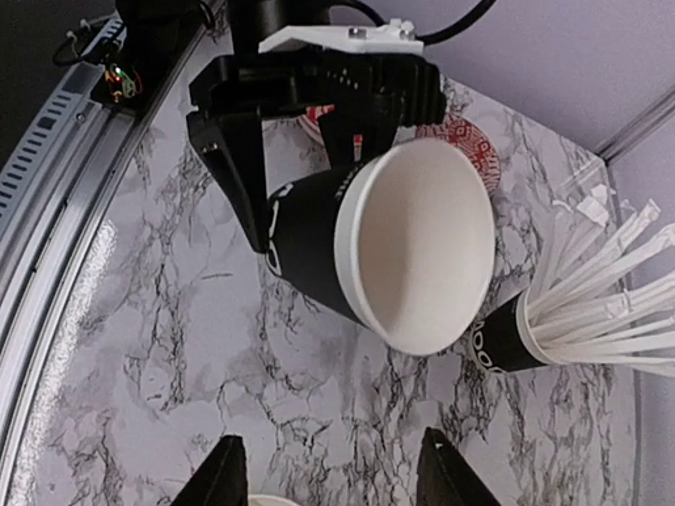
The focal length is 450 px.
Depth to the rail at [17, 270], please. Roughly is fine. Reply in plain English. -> I'd estimate 0.34 m.
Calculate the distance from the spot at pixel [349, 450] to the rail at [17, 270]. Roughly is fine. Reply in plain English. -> Close to 0.34 m.
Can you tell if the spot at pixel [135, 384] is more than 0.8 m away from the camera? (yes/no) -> no
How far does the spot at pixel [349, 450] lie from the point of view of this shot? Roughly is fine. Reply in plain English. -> Close to 0.38 m.
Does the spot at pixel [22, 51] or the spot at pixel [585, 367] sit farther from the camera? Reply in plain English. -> The spot at pixel [585, 367].
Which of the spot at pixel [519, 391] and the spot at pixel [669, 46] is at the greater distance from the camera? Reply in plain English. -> The spot at pixel [669, 46].
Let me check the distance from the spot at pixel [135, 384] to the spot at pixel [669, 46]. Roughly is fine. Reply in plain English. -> I get 0.86 m.
